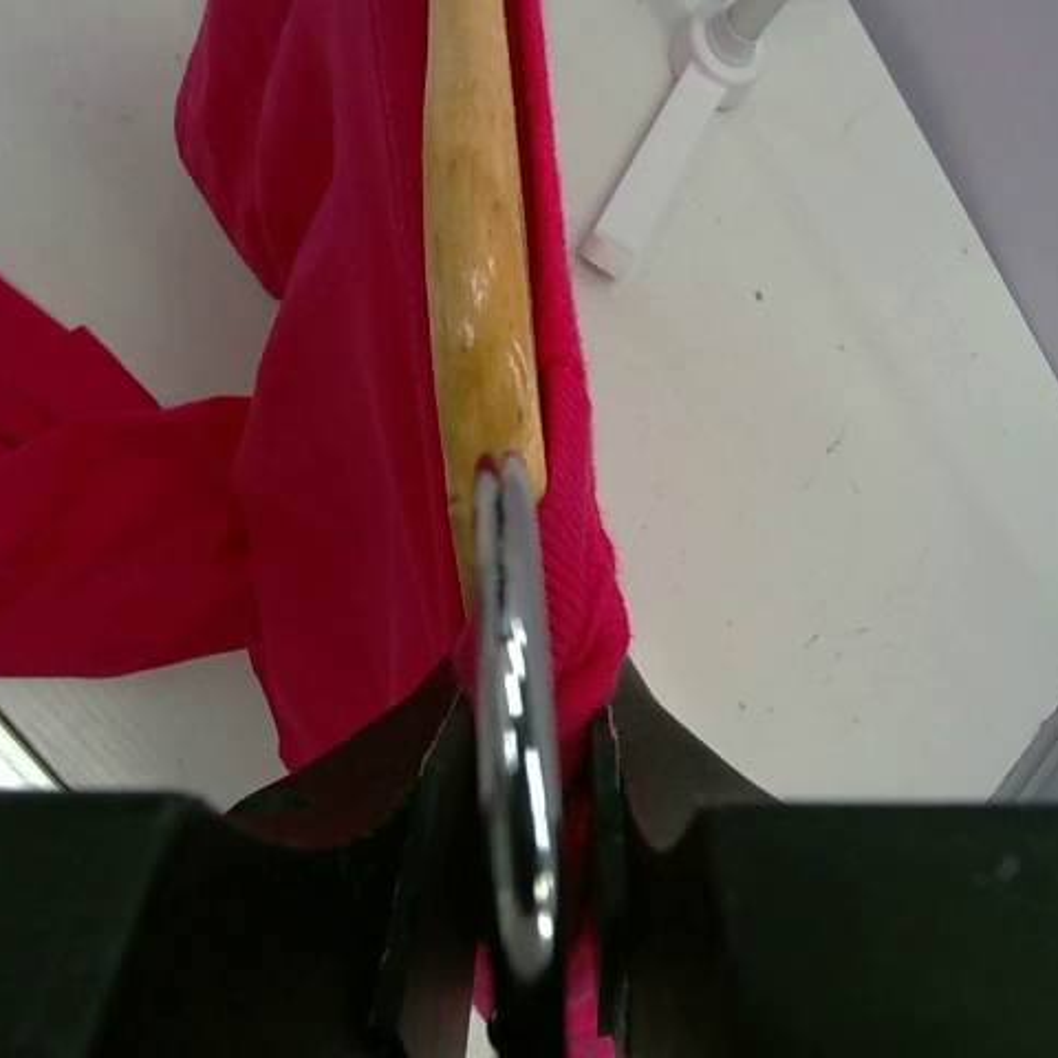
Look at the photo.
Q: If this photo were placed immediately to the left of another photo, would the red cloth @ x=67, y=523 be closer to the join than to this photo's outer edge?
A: no
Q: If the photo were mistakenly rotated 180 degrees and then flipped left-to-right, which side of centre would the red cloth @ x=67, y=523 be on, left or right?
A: left
